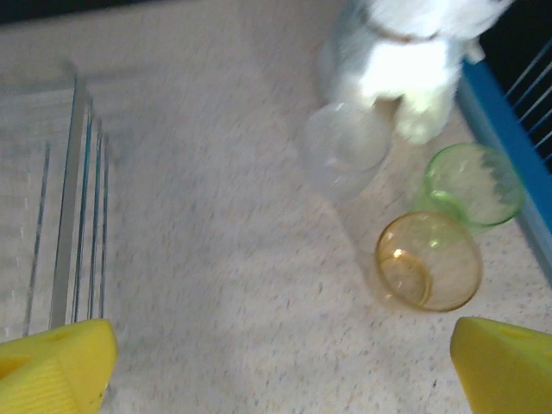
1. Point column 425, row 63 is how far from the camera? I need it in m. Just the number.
0.287
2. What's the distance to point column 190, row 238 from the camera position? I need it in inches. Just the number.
13.3
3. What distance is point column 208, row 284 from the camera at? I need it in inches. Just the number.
12.5
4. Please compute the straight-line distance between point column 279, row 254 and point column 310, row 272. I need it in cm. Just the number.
3.5
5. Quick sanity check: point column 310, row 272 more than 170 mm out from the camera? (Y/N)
Y
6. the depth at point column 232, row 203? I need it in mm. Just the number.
351
